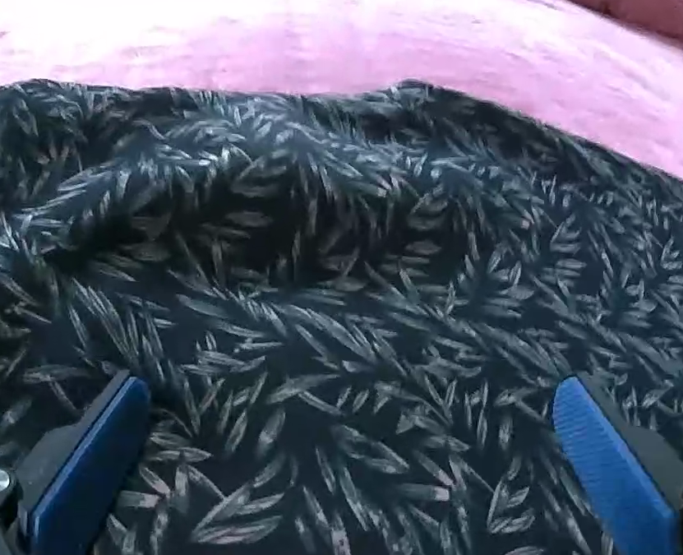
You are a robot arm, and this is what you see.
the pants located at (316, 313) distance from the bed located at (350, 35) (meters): 0.296
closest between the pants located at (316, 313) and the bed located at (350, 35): pants
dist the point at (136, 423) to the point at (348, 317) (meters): 0.069
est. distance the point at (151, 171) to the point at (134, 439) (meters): 0.087
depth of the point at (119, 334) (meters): 0.127
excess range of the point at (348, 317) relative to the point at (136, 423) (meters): 0.046
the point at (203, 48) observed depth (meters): 0.302
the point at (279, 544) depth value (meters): 0.101
